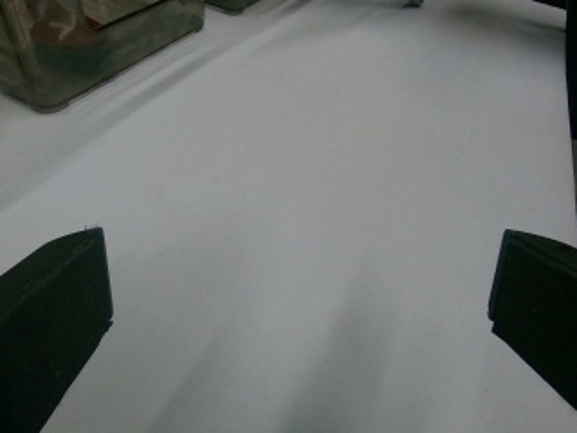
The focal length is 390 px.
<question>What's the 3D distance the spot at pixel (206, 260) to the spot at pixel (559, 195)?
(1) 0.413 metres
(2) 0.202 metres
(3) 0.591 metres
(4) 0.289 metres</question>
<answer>(2) 0.202 metres</answer>
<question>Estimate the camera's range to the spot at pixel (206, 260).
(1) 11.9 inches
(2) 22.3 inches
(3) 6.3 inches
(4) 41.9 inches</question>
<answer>(3) 6.3 inches</answer>
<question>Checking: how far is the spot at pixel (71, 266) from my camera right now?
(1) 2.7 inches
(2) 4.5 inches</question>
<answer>(1) 2.7 inches</answer>
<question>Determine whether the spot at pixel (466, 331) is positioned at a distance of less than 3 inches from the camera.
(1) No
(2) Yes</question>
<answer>(1) No</answer>
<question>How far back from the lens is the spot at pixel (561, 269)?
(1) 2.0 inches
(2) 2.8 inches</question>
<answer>(2) 2.8 inches</answer>
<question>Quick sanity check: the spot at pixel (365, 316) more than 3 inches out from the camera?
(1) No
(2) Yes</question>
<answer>(2) Yes</answer>
